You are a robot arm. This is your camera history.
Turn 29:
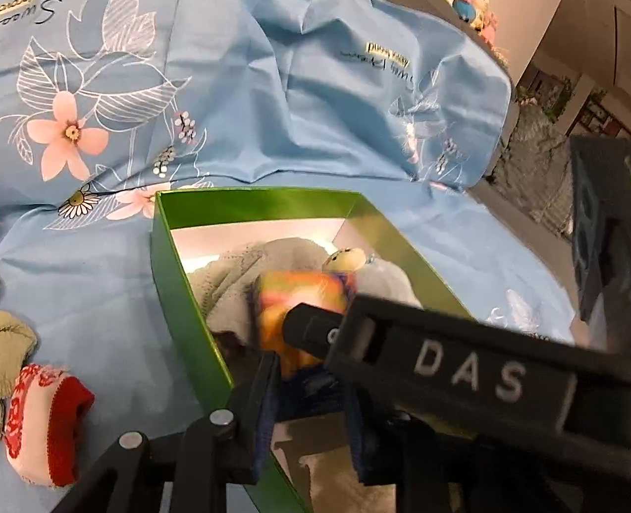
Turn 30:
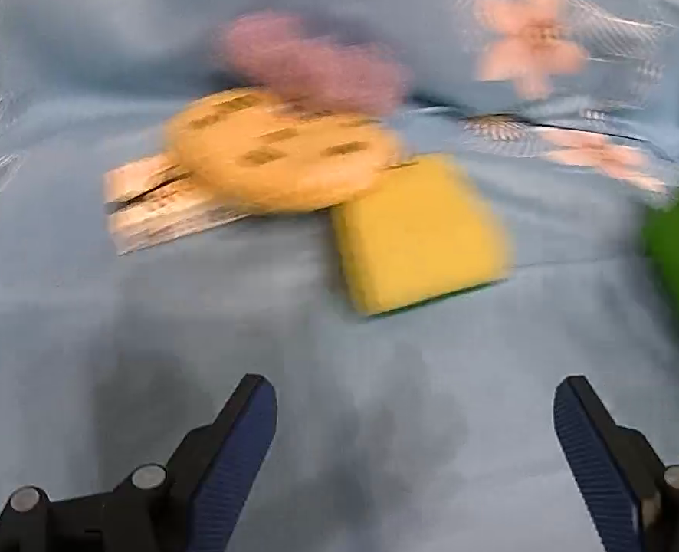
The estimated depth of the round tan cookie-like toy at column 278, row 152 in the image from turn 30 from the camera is 215 millimeters.
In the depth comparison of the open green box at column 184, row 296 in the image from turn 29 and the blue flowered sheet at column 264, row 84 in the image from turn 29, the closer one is the open green box.
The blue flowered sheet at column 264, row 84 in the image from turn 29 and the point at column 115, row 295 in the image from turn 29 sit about 299 millimeters from each other.
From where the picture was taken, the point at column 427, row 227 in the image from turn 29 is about 428 millimeters away.
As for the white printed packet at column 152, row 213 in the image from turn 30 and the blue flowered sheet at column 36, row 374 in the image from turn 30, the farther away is the white printed packet.
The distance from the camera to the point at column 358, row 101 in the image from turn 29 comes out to 391 millimeters.
